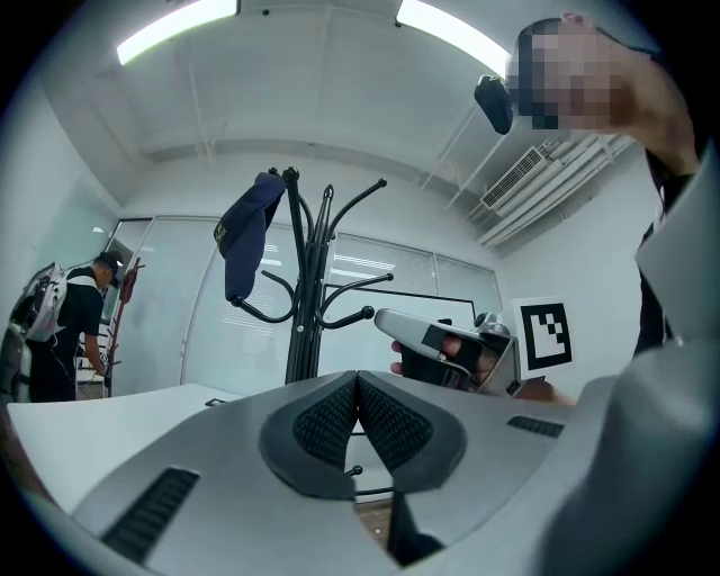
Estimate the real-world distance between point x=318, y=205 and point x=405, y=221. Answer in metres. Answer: It's about 0.92m.
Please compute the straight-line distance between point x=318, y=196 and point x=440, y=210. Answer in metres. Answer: It's about 1.48m.
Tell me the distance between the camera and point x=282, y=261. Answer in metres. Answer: The camera is 1.31m from point x=282, y=261.
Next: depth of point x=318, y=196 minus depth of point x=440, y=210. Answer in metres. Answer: Just about -0.34m.
